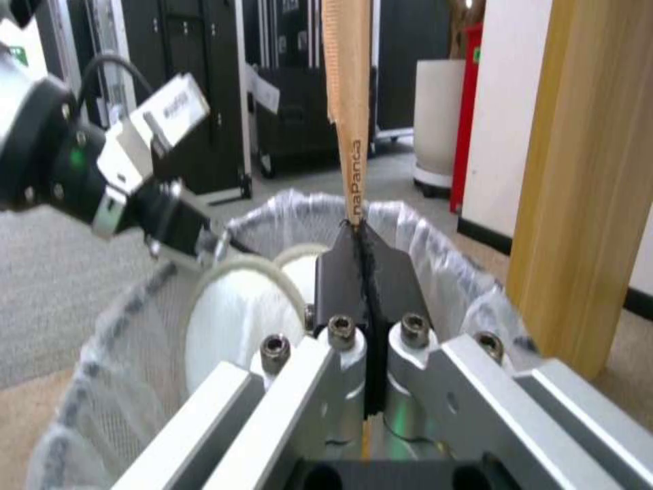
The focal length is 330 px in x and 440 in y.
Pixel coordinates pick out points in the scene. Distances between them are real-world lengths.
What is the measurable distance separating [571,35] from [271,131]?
1.573m

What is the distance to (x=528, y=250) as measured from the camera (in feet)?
1.321

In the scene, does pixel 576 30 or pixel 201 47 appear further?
pixel 201 47

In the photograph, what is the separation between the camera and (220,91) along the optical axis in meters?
1.504

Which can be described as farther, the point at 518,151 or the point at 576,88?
the point at 518,151

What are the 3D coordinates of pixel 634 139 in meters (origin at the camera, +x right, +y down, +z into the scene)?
(0.433, -0.111, 0.457)

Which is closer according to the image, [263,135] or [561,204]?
[561,204]

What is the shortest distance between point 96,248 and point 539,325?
139.0cm

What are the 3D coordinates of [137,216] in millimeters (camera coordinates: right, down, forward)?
(-128, -14, 218)

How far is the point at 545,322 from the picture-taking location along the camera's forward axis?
1.467ft

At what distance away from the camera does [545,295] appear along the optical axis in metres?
0.428

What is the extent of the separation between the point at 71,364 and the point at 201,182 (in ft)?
3.008

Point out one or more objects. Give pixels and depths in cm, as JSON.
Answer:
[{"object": "stick", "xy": [349, 102], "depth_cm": 11.7}, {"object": "bin", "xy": [435, 286], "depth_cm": 23.2}]

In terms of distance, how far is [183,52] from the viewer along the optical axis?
54.46 inches

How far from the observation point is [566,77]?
341 millimetres

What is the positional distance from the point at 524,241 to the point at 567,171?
0.076 meters

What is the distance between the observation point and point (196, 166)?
59.97 inches

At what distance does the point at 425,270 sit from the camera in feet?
0.776
